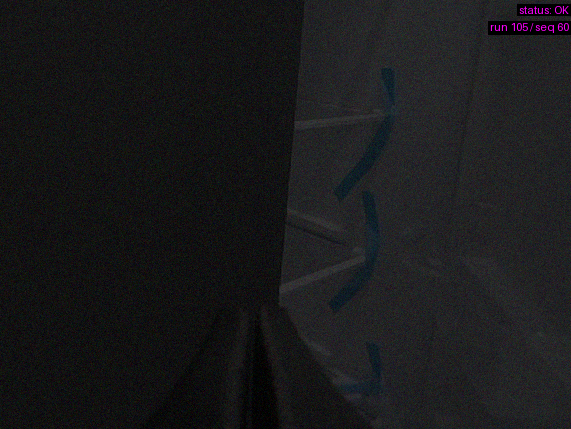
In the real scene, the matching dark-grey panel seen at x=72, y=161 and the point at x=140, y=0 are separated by 0.100 m, point to point.
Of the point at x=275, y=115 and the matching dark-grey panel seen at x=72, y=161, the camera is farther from the point at x=275, y=115.
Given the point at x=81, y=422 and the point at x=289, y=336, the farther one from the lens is the point at x=81, y=422.
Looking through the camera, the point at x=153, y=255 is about 0.384 m away.
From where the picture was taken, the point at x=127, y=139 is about 0.348 m away.
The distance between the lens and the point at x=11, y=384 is 0.344 m.
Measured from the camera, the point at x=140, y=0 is 0.329 m away.
